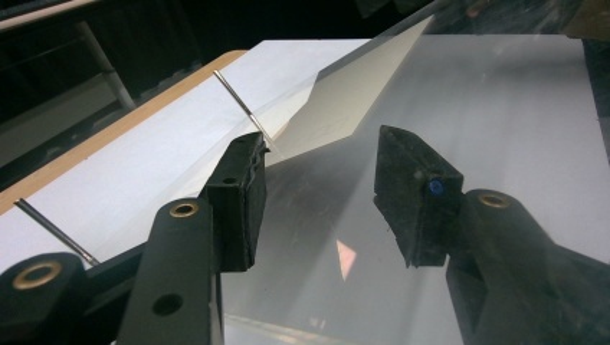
depth margin point <219, 38> over point <146, 196>: 1.1 meters
depth at point <43, 49>: 1.4 meters
closer: point <51, 82> or point <285, 79>: point <285, 79>
more remote of point <210, 39> and point <120, 112>: point <120, 112>
real distance point <43, 49> to point <285, 79>: 1.6 meters
